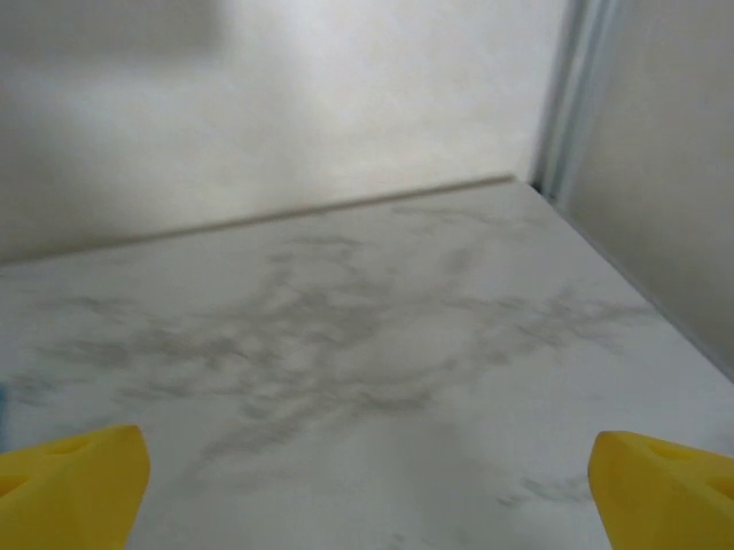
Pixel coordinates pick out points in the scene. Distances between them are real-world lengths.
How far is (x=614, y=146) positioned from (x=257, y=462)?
0.459 m

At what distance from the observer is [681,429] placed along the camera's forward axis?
304 millimetres

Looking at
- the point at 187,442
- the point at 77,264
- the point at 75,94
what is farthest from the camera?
the point at 77,264

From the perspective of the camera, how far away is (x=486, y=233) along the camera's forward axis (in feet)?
1.558

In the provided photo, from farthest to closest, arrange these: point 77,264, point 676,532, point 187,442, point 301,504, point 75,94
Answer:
point 77,264, point 75,94, point 187,442, point 301,504, point 676,532

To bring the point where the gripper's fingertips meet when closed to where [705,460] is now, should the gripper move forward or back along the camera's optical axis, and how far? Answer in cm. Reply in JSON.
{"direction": "back", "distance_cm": 1.7}

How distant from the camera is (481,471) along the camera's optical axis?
0.287 meters

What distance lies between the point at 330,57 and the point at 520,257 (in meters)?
0.263

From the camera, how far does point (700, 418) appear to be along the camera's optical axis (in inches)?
12.17

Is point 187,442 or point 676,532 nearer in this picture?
point 676,532

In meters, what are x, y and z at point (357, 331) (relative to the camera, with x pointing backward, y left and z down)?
(-0.378, 0.008, 0.044)

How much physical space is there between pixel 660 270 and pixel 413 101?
0.977 feet

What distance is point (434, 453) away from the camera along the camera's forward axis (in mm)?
296

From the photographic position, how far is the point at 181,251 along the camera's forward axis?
464 millimetres

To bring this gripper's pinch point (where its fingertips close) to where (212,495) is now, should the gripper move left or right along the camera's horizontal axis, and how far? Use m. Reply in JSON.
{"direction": "left", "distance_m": 0.096}

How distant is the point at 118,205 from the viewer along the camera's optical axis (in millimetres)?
457

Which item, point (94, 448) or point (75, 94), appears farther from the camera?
point (75, 94)

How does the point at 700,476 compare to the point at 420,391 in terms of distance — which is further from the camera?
the point at 420,391

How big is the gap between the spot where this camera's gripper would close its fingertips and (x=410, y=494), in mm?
210

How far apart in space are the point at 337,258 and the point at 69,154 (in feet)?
0.872

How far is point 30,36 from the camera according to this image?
1.145 ft

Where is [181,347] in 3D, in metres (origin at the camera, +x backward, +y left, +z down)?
(-0.369, 0.151, 0.057)

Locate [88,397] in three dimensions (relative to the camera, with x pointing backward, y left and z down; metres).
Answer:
(-0.335, 0.208, 0.089)

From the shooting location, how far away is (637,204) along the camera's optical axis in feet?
1.482

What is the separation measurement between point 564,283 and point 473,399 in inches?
6.33

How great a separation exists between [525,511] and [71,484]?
0.265 meters

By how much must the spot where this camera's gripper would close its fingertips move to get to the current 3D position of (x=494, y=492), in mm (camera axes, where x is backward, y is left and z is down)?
(-184, -78, 96)
